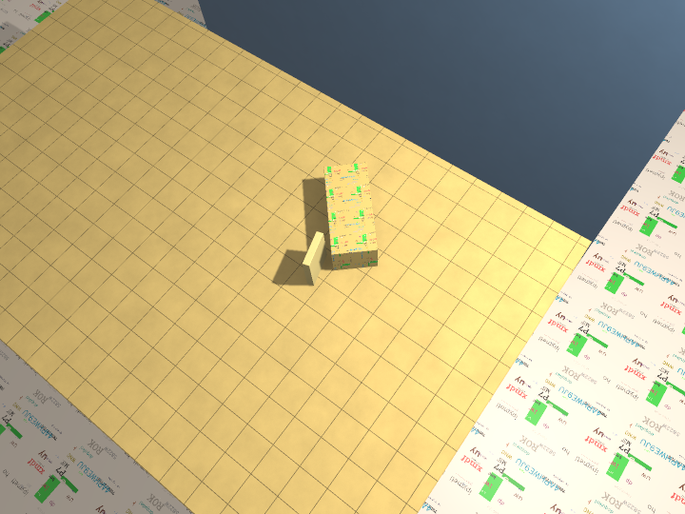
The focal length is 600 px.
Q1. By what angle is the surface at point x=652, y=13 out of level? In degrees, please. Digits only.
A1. 90

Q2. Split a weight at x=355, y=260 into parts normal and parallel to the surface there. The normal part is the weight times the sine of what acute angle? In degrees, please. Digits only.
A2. 0

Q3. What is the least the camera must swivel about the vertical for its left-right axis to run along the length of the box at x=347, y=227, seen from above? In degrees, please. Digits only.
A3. 85

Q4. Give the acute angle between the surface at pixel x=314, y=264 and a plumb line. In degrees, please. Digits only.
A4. 1

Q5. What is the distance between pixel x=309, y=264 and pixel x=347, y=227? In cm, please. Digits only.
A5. 11.1

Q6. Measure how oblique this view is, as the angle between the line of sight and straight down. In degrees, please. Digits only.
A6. 27

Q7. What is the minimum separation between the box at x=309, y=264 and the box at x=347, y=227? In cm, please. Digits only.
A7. 1.1

